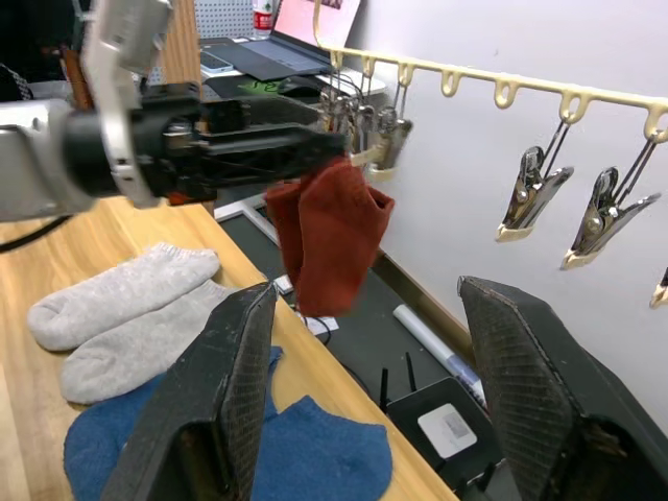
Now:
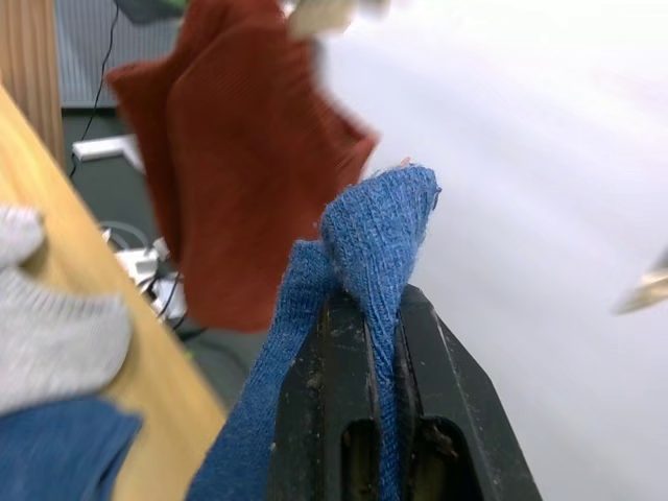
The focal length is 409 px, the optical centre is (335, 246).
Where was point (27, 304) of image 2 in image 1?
[218, 296]
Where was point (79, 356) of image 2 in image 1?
hidden
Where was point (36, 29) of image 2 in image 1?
hidden
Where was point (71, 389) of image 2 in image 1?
hidden
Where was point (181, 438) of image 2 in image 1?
[303, 359]
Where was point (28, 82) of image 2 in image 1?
hidden
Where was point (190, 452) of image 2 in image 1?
[309, 365]
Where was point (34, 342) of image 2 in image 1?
hidden
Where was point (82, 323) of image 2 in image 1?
hidden
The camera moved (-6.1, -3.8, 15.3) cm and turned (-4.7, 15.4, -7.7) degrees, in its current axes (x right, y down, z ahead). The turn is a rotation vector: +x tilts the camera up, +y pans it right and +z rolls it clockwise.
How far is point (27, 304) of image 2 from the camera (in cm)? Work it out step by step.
In image 1: (218, 296)
Lens distortion: small
Without the rotation = (218, 296) rotated by (4.7, -15.4, 7.7) degrees = (83, 240)
Shift in y = 240 - 304 = -64 px
Pixels from centre = 240 - 246 = -6 px
Depth = (focal length * move down - pixels from centre * move ahead) / shift = (409 * (-3.8) - (-6) * 15.3) / (-64) = (-1554.2 - (-91.8)) / (-64) = -1462.4 / (-64) = 22.9 cm
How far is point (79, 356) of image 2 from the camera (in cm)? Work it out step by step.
In image 1: hidden, so can't triangulate
Depth by eye ~ 21.6 cm
